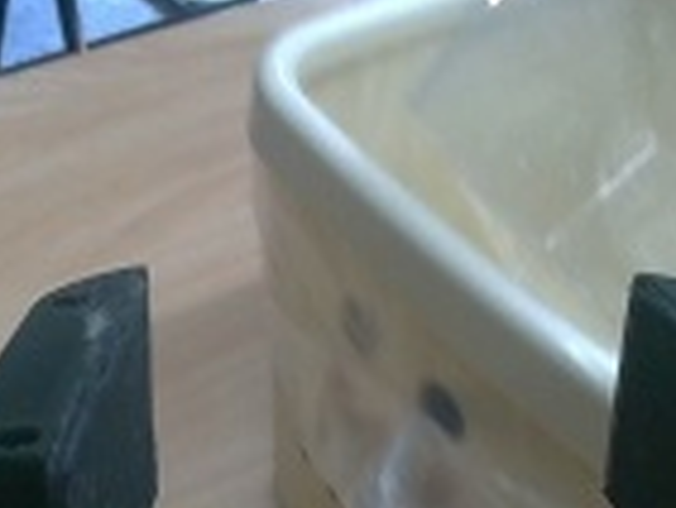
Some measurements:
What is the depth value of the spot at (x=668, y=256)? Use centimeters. Close to 29.6 cm.
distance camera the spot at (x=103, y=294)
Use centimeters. About 9.8 cm from the camera.
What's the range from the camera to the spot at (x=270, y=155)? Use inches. I'd say 8.9 in.
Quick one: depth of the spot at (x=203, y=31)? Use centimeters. The depth is 53.9 cm.
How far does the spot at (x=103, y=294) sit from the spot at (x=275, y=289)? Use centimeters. Around 15.3 cm, point to point.
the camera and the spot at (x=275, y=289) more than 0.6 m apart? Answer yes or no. no
